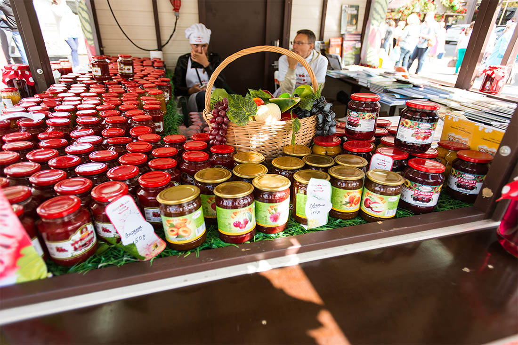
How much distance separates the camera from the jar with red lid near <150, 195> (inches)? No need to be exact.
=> Roughly 31in from the viewpoint.
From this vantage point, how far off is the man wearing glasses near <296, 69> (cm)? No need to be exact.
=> Roughly 247cm.
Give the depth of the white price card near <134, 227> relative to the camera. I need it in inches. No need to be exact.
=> The white price card near <134, 227> sits about 29in away.
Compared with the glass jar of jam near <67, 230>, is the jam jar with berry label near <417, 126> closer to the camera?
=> No.
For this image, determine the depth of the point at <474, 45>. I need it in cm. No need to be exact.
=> Maybe 187cm.
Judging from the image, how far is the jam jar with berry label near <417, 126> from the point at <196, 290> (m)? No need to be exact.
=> It's about 0.72m.
